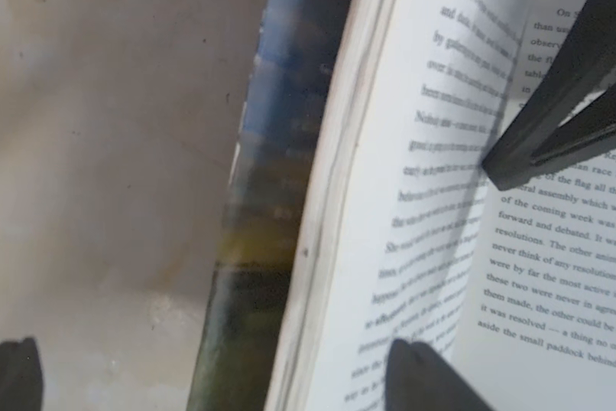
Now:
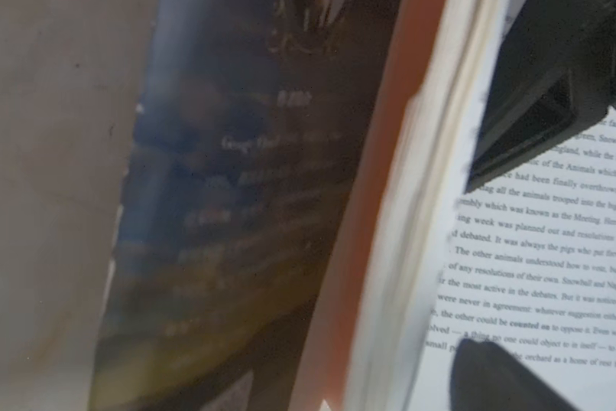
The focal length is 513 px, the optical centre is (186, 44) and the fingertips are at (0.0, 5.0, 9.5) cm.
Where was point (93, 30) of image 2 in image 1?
[218, 13]
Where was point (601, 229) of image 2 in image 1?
out of view
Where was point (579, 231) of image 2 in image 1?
out of view
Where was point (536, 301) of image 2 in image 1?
out of view
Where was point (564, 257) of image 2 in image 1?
out of view
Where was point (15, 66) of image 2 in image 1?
[160, 36]
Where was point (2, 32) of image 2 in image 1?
[152, 9]
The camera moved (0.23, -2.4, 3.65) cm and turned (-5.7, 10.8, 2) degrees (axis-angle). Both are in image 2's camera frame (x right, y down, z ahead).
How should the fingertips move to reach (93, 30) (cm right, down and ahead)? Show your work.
Match in image 1: (218, 13)
Lens distortion: small
Without the rotation = (218, 13) rotated by (5.7, -10.8, -2) degrees = (119, -39)
Shift in y = -39 - 30 = -69 px
Pixels from centre = -39 - 44 = -83 px
Depth = (focal length * move down - pixels from centre * move ahead) / shift = (513 * (-2.4) - (-83) * 3.65) / (-69) = (-1231.2 - (-302.95)) / (-69) = -928.25 / (-69) = 13.5 cm
Right of the camera = (x - centre x) * depth / focal length = (93 - 186) * 13.5 / 513 = -2.4 cm
Down from the camera = (y - centre y) * depth / focal length = (30 - 44) * 13.5 / 513 = -0.4 cm
From the fingertips = (right, down, depth) - fingertips = (-2.4, -0.4, 13.5) - (0.0, 5.0, 9.5) = (-2.4, -5.4, 4.0) cm
Between the fingers? no
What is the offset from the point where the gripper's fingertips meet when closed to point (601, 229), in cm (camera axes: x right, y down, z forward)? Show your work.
Match in image 1: out of view, so can't triangulate
Depth ~ 21.1 cm
Right of the camera ~ 17.1 cm
Down from the camera ~ 7.1 cm
From the fingertips = (right, down, depth) - fingertips = (17.1, 7.1, 21.1) - (0.0, 5.0, 9.5) = (17.1, 2.1, 11.6) cm
Between the fingers? no
